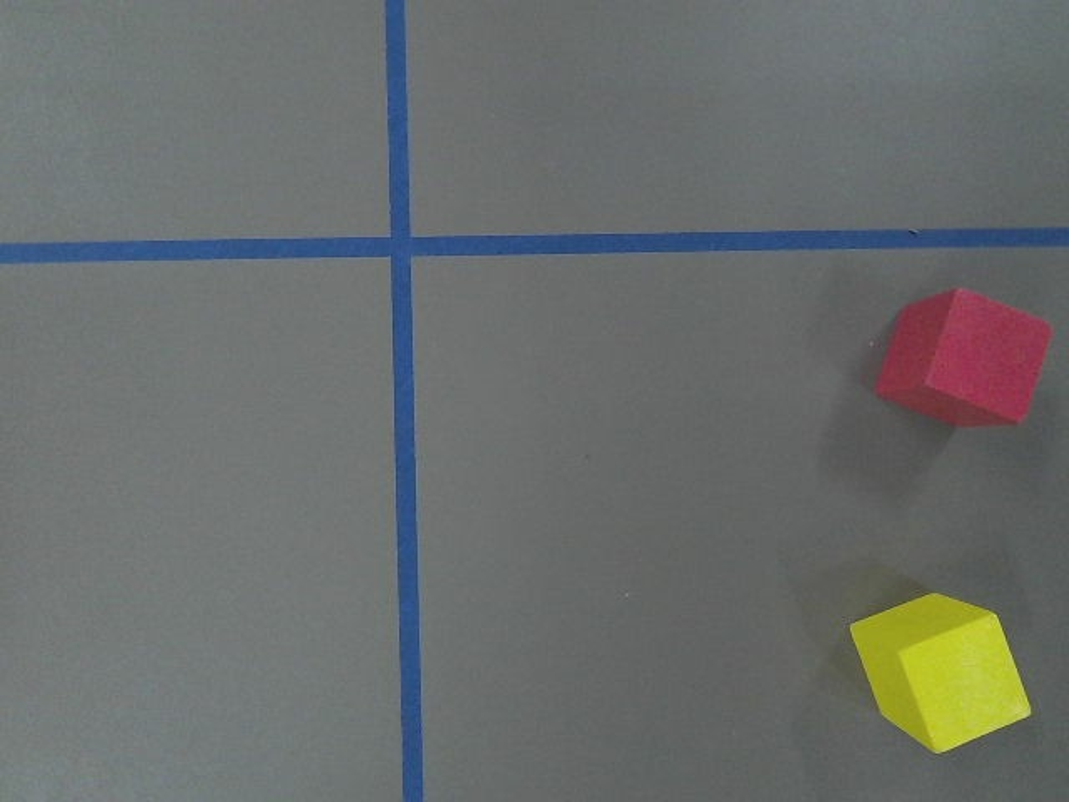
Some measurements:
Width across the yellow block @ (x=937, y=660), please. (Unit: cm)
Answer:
I'd put it at 7 centimeters.
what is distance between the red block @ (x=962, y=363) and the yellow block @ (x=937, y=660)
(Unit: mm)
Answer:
That's roughly 134 millimeters.
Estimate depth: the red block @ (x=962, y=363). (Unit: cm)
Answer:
Approximately 35 centimeters.
